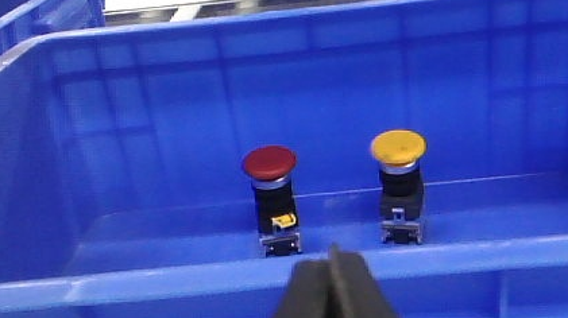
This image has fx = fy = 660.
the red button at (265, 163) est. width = 37 millimetres.
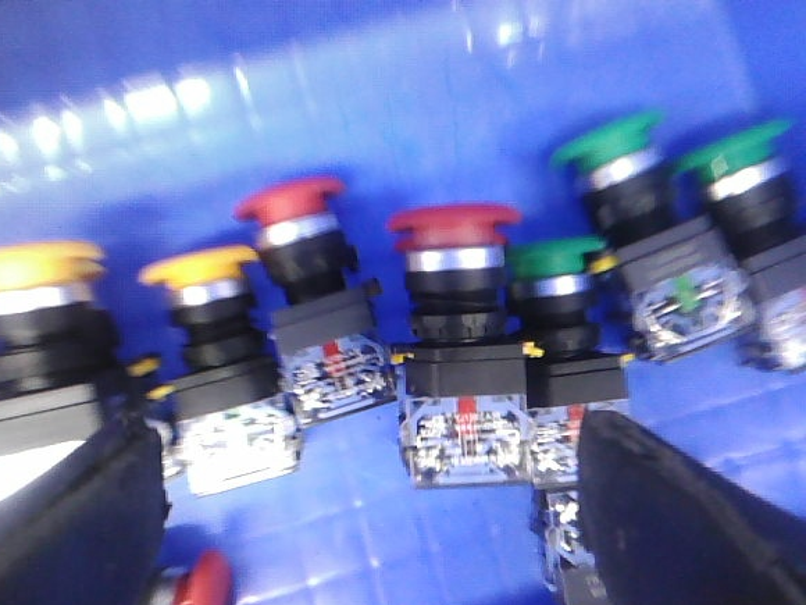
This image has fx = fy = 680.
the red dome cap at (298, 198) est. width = 11 millimetres.
